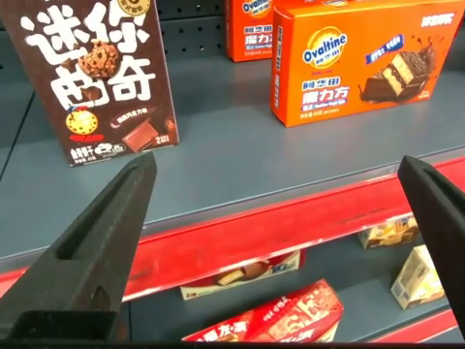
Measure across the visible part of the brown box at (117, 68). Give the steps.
Real span ≈ 9.2 cm
Edges: (33, 83), (165, 61)
Span in pixels = √((165 - 33)² + (83 - 61)²) = 134 px
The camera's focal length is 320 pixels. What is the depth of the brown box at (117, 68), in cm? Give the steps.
Depth = focal length × real span / span in pixels = 320 × 9.2 / 134 = 22.0 cm
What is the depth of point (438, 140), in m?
0.299
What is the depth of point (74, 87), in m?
0.228
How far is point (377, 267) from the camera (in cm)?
68.9
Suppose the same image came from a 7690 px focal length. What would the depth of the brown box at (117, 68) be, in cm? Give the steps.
Depth = focal length × real span / span in pixels = 7690 × 9.2 / 134 = 528.0 cm
